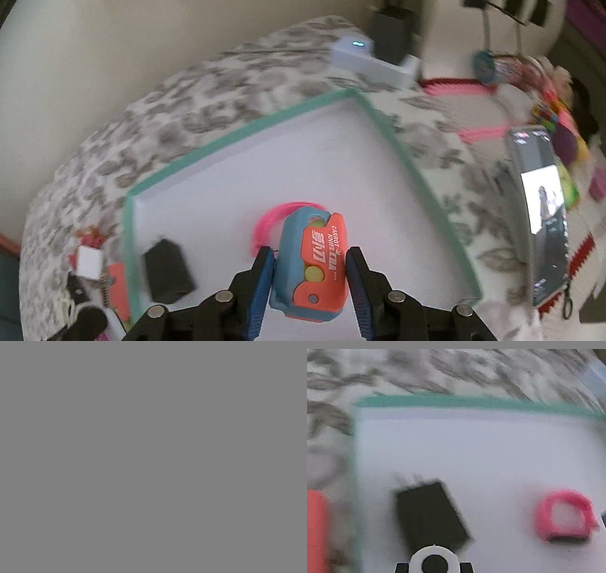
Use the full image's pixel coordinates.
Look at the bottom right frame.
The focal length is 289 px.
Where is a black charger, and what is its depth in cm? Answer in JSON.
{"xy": [431, 516], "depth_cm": 19.0}
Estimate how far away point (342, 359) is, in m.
0.274
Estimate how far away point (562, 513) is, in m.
0.242
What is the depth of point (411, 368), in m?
0.285
